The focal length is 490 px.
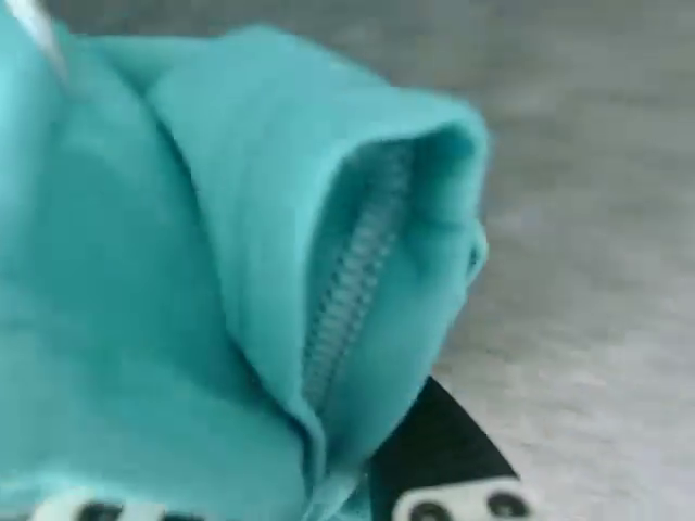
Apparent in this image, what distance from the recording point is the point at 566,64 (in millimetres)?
113

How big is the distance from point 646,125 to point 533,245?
4.2 centimetres

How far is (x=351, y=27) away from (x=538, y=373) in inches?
5.04

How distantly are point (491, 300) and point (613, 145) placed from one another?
0.06m

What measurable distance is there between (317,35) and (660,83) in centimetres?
8.0

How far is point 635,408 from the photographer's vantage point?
17.7cm

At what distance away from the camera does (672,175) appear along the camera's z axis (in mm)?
126

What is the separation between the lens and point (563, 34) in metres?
0.11

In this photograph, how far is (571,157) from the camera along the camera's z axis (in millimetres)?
126

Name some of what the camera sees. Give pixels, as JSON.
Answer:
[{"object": "teal shirt", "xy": [270, 271]}]

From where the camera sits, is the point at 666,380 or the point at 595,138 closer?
the point at 595,138

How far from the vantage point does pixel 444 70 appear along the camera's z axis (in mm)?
117

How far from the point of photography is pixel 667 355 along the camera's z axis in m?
0.16

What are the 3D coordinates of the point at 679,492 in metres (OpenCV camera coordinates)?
(0.134, 0.096, 0.203)

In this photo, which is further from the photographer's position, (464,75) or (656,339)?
(656,339)

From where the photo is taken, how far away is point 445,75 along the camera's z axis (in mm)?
118

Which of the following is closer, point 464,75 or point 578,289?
point 464,75

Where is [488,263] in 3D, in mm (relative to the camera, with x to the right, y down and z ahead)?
(39, 1, 148)
